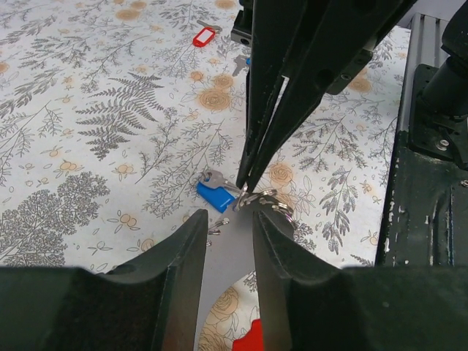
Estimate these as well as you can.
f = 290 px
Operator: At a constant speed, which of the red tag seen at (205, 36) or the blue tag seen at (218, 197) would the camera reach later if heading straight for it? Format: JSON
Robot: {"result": "the red tag"}
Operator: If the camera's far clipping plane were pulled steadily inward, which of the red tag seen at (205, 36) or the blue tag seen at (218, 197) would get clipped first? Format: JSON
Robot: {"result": "the red tag"}
